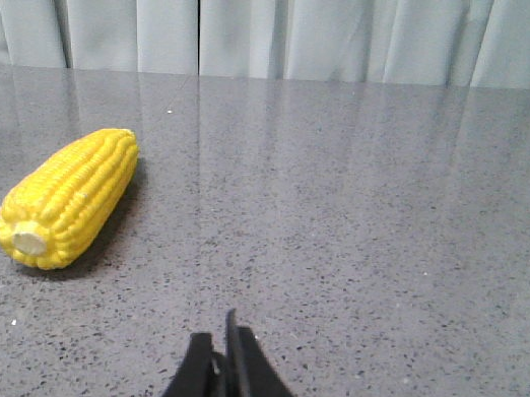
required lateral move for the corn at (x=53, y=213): left
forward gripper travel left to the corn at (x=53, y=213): 5.7 inches
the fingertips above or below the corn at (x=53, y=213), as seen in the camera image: below
